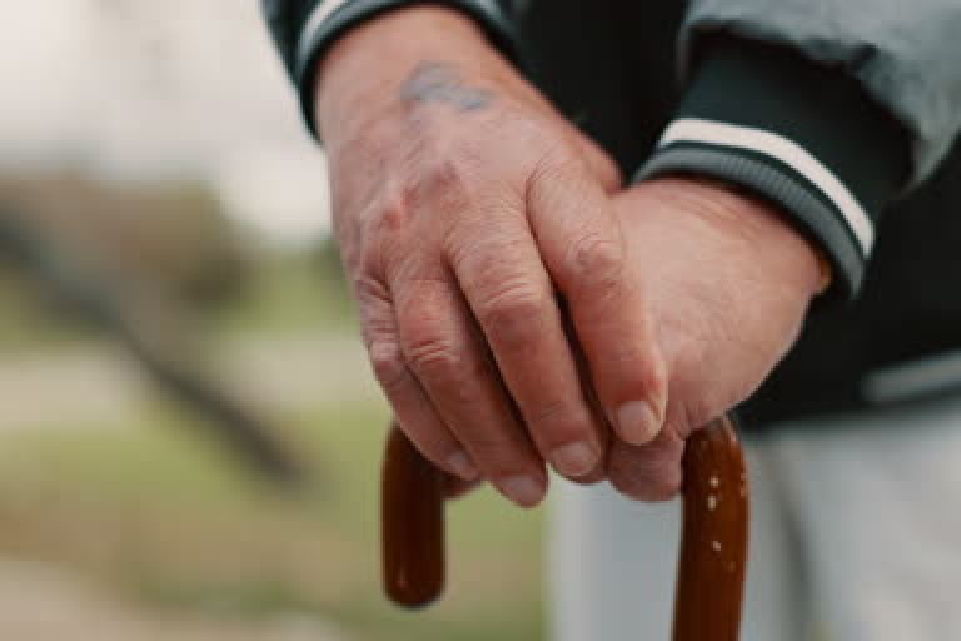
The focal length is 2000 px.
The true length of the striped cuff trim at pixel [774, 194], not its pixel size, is 7.9 cm.
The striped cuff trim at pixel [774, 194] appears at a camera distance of 70.6 cm.
